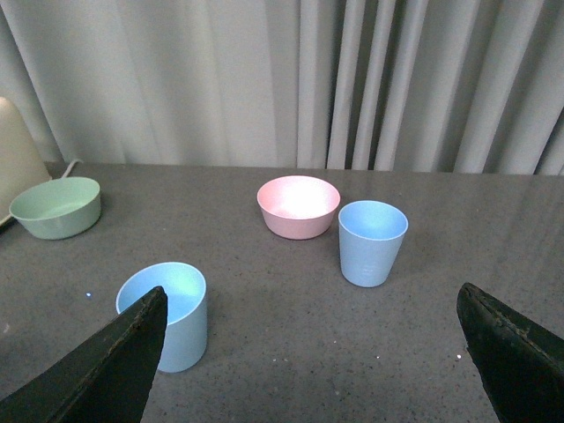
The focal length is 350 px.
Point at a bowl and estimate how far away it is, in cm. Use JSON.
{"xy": [298, 204], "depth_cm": 55.9}
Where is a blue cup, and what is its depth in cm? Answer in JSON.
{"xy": [373, 226], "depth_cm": 43.5}
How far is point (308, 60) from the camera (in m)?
0.56
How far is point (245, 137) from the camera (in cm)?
67.5
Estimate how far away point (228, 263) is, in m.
0.46
